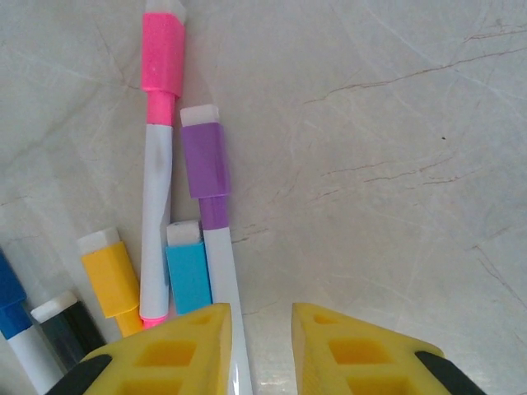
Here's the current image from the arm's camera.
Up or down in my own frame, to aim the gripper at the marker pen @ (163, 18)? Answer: up
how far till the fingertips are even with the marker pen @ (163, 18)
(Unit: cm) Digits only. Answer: 5.1
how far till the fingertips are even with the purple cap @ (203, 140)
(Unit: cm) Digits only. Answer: 3.4
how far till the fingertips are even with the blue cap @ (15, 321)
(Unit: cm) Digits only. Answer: 1.9
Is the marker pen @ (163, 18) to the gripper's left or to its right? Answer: left
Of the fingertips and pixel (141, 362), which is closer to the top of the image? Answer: The fingertips.
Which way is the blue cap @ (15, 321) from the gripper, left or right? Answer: left
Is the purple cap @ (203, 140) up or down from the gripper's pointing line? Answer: up
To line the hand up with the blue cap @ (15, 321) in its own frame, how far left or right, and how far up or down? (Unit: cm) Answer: 9.2 left, then 2.1 down
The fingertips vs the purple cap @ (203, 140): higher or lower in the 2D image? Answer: Lower.
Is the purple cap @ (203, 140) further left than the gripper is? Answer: Yes.
